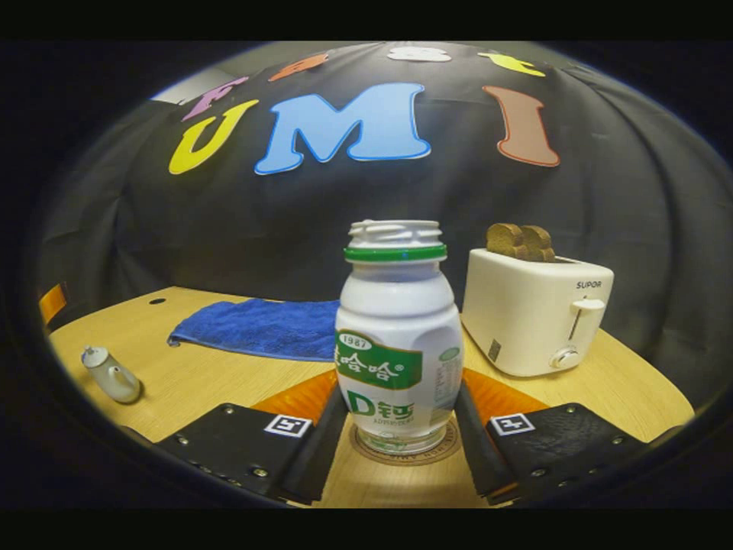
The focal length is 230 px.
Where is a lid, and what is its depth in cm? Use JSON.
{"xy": [389, 239], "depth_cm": 8.3}
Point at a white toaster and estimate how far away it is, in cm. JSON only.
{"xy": [534, 302], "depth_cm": 18.2}
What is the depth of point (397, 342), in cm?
8.3
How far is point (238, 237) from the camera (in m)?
0.410
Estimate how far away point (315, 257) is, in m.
0.409
